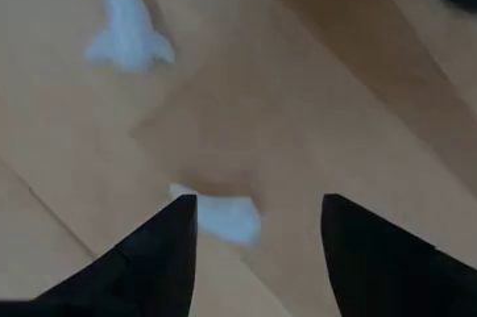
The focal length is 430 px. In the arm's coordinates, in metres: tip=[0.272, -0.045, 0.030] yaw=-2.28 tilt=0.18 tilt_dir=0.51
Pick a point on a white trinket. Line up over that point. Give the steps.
White trinket: pixel (222, 216)
Going straight down, the gripper lands at: (274, 160)
Offset right in the image: about -0.017 m
Offset up in the image: about -0.021 m
Image right, in the arm's axes = (cos(yaw), sin(yaw)) = (cos(-2.28), sin(-2.28)) = (-0.651, -0.759)
Image up, in the arm's axes = (-sin(yaw), cos(yaw)) = (0.759, -0.651)
Move = offset right * image right + offset up * image up = -0.017 * (-0.651, -0.759) + (-0.021) * (0.759, -0.651) = (-0.005, 0.027) m
New position = tip + move = (0.272, -0.045) + (-0.005, 0.027) = (0.267, -0.018) m
Length of the move = sqrt((-0.005)^2 + 0.027^2) = 0.027 m
Already lined up (within 0.02 m)? 0.027 >= 0.02, so no
